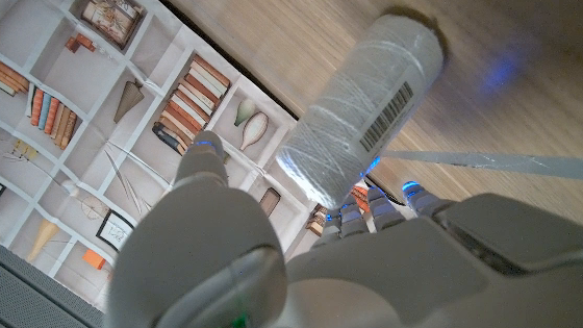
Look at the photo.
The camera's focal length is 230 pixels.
Q: Which sits further from the lens, point (456, 109) or the white spool at (360, 108)? Answer in a sentence.
A: Given the white spool at (360, 108) and point (456, 109), the farther one from the lens is point (456, 109).
Q: Does point (99, 53) or point (458, 61) sit farther from the camera? Answer in a sentence.
A: Given point (99, 53) and point (458, 61), the farther one from the lens is point (99, 53).
Q: Need depth of point (45, 282) from the camera. Tell me briefly.
A: Point (45, 282) lies at roughly 1304 millimetres from the camera.
Q: How far would I have to move to get from point (394, 185) to the white spool at (360, 108) in a straight line? Answer in a sentence.
A: The distance separating point (394, 185) and the white spool at (360, 108) is roughly 461 millimetres.
